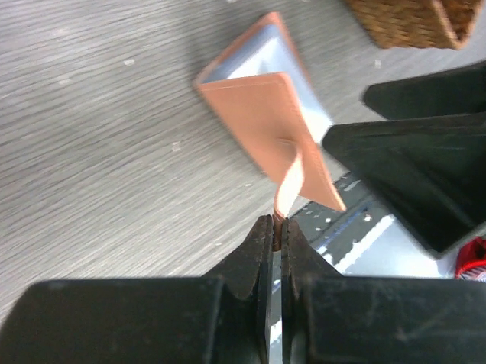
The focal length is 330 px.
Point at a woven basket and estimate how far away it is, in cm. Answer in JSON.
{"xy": [405, 22], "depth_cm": 27.8}
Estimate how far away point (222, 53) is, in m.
0.219
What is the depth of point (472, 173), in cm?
13.8
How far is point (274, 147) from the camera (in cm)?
20.9
